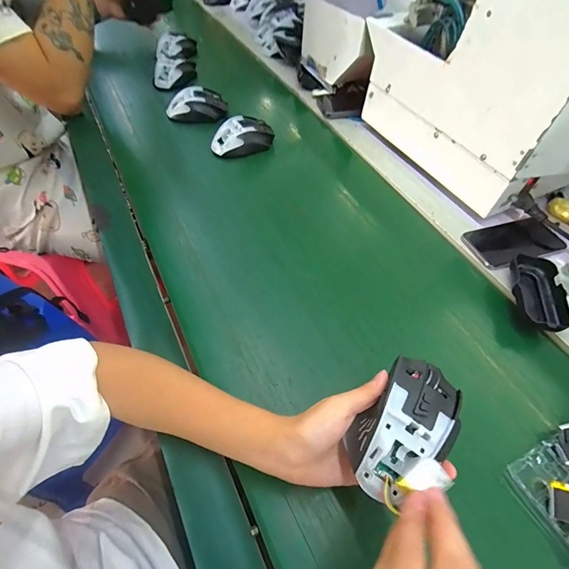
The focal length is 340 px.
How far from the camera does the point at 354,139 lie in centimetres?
68.0

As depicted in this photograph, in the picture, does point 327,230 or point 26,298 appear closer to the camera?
point 26,298

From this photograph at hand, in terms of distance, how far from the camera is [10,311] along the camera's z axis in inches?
23.46

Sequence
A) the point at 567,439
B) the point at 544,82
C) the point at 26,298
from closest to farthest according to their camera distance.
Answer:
1. the point at 567,439
2. the point at 544,82
3. the point at 26,298

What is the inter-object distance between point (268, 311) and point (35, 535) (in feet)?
2.419

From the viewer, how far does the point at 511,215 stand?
554 mm

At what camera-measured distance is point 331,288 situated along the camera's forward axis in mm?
935

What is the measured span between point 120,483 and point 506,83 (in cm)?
75.7

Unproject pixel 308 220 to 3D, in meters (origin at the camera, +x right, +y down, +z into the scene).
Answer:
(0.062, -0.161, 0.885)

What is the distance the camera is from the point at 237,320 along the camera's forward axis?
0.973 metres

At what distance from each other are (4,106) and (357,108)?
70.5 cm

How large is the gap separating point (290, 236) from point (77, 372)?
0.689 metres

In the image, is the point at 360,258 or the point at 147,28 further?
the point at 147,28

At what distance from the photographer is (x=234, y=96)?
1.131 meters

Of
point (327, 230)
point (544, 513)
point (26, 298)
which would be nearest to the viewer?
point (544, 513)

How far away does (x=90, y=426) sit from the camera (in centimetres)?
28.9

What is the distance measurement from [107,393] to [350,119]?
0.683 m

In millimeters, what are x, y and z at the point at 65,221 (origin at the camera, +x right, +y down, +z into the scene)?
(-508, -144, 773)

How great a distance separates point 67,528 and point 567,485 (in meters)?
0.521

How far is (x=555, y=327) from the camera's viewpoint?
1.281 feet

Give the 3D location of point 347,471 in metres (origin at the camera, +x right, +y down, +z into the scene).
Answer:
(0.053, 0.159, 0.274)

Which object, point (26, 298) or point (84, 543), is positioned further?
point (26, 298)

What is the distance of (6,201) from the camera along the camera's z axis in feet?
2.412
